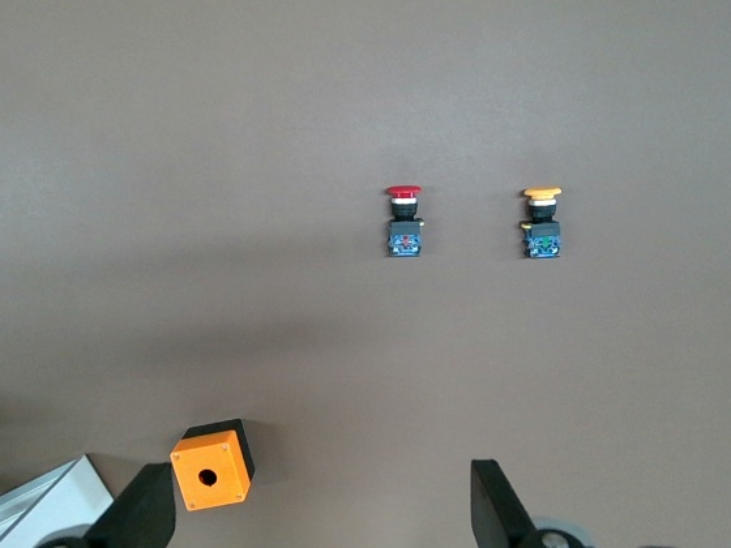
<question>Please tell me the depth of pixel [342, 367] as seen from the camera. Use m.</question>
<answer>It's 0.619m away.</answer>
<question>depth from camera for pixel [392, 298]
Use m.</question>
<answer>Close to 0.603m.</answer>
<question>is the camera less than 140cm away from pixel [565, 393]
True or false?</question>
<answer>true</answer>
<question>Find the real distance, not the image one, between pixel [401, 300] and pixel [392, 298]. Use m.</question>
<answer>About 0.011m apart.</answer>
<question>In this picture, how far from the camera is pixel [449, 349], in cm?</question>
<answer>Around 61.6cm.</answer>
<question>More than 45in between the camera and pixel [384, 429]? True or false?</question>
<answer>false</answer>
